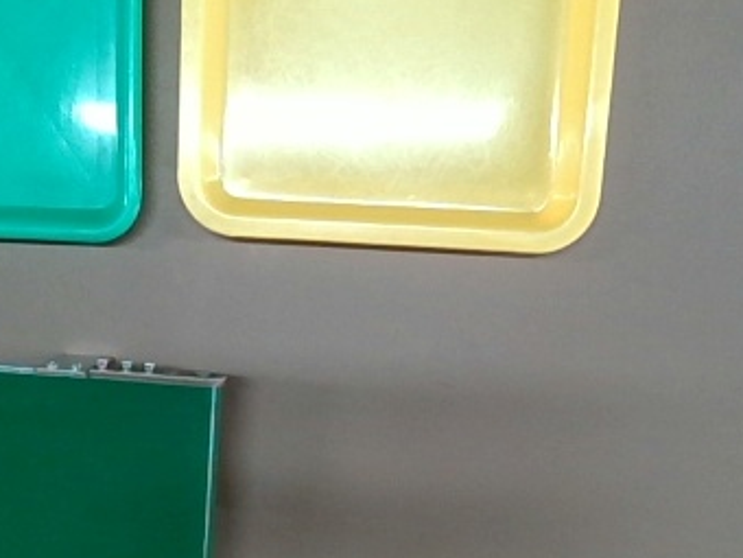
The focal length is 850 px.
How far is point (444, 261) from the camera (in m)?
0.56
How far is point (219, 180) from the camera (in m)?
0.55
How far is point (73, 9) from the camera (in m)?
0.54
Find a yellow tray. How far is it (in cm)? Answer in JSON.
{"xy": [401, 5], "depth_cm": 53.5}
